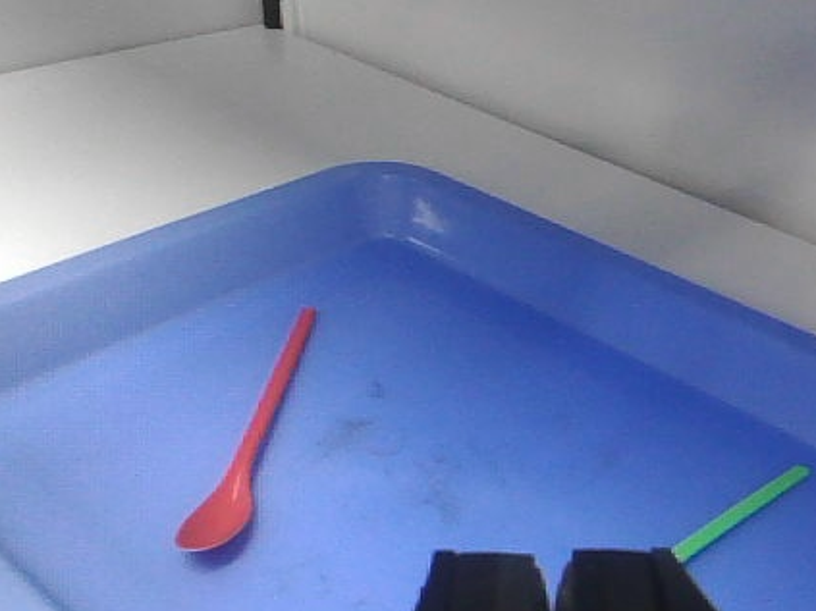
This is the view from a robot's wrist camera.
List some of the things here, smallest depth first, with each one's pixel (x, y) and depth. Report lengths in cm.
red spoon: [222, 515]; 28.3 cm
green stick: [699, 540]; 29.2 cm

